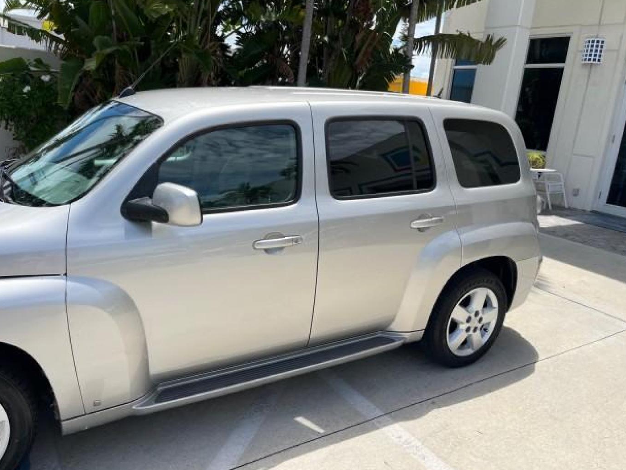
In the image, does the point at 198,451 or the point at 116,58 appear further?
the point at 116,58

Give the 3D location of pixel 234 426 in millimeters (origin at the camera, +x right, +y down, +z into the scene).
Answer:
(-458, 1108, 3221)

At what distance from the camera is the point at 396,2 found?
9.12 m

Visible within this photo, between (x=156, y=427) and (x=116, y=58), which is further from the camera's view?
(x=116, y=58)

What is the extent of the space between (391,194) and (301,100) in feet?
2.61

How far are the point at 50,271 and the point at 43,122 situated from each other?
7244 mm

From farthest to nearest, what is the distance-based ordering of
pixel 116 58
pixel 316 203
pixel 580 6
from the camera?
pixel 580 6, pixel 116 58, pixel 316 203

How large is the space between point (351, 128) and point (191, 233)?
1.22 meters

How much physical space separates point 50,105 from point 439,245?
7278 mm

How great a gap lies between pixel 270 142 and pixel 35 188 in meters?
1.23

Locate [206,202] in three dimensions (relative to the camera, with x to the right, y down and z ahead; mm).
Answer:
(-542, -167, 2818)

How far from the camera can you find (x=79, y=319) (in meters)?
2.43

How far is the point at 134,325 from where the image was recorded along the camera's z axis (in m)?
2.59

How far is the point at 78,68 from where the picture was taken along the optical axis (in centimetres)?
727

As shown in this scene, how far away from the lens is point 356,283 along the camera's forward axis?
3297mm

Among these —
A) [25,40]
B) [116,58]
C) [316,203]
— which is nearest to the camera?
[316,203]

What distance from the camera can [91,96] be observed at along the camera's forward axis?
8652 mm

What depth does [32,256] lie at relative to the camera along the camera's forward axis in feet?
7.75

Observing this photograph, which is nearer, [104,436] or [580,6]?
[104,436]

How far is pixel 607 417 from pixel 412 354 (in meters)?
1.34

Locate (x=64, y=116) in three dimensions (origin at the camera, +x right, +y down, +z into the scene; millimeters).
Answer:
(-4000, -1903, 8877)

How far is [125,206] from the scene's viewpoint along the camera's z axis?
8.46ft

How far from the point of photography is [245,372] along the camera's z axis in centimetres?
304
